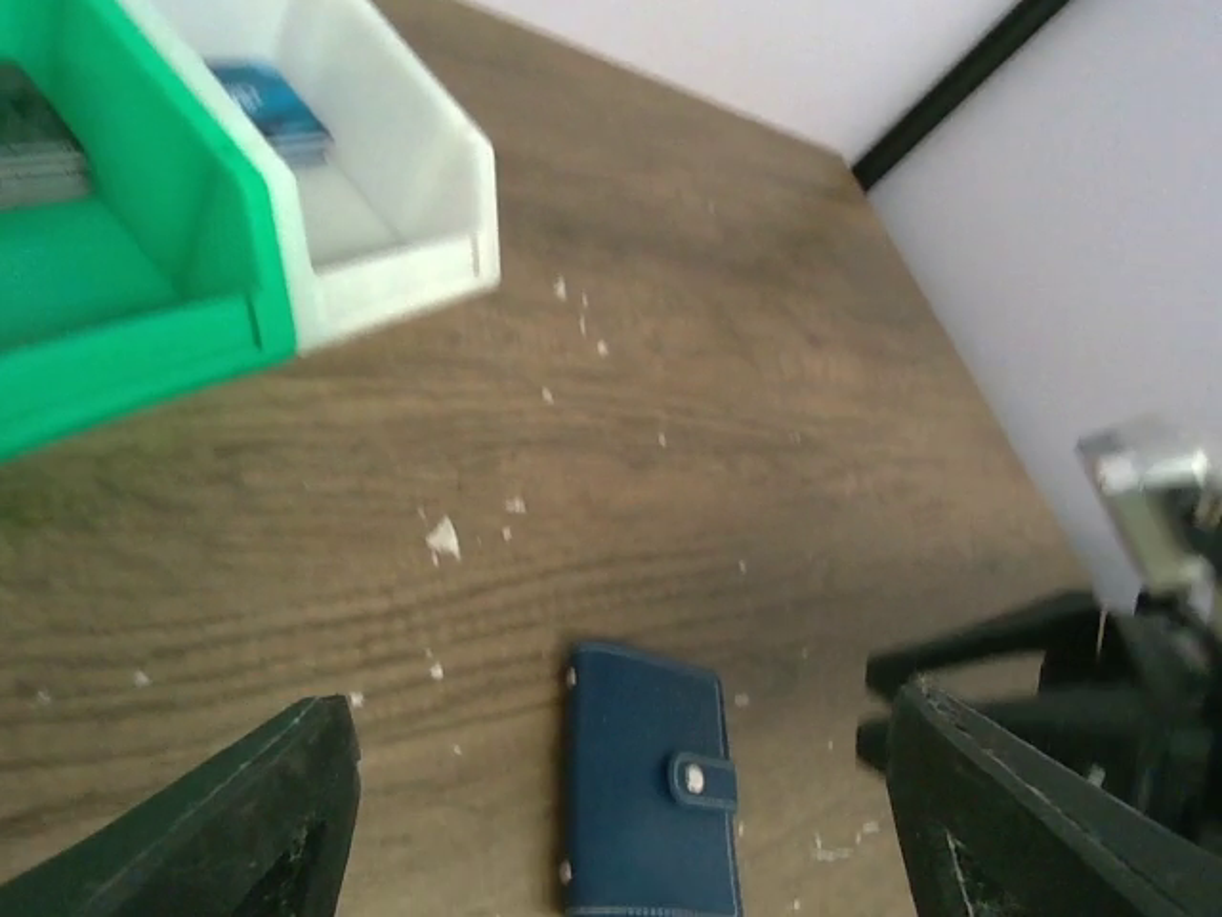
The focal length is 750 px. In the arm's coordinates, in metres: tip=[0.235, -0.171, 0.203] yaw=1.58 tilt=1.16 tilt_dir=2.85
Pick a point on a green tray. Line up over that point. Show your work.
Green tray: at (142, 287)
Where the gripper would land: (273, 897)
Offset right in the picture ≈ -0.105 m
Offset up in the picture ≈ 0.207 m
Picture right, in the arm's axes = (cos(yaw), sin(yaw)) = (cos(1.58), sin(1.58)) = (-0.009, 1.000)
Picture up, in the arm's axes = (-sin(yaw), cos(yaw)) = (-1.000, -0.009)
Move = offset right × picture right + offset up × picture up = -0.105 × (-0.009, 1.000) + 0.207 × (-1.000, -0.009) = (-0.206, -0.107) m
New position = tip + move = (0.235, -0.171) + (-0.206, -0.107) = (0.029, -0.278) m
Length of the move = √((-0.206)² + (-0.107)²) = 0.232 m
Already lined up (within 0.02 m)? 0.232 ≥ 0.02, so no
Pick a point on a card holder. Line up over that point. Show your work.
Card holder: at (652, 793)
Where the gripper would land: (273, 897)
Offset right in the picture ≈ 0.129 m
Offset up in the picture ≈ 0.041 m
Picture right, in the arm's axes = (cos(yaw), sin(yaw)) = (cos(1.58), sin(1.58)) = (-0.009, 1.000)
Picture up, in the arm's axes = (-sin(yaw), cos(yaw)) = (-1.000, -0.009)
Move = offset right × picture right + offset up × picture up = 0.129 × (-0.009, 1.000) + 0.041 × (-1.000, -0.009) = (-0.042, 0.129) m
New position = tip + move = (0.235, -0.171) + (-0.042, 0.129) = (0.193, -0.042) m
Length of the move = √((-0.042)² + 0.129²) = 0.136 m
Already lined up (within 0.02 m)? 0.136 ≥ 0.02, so no
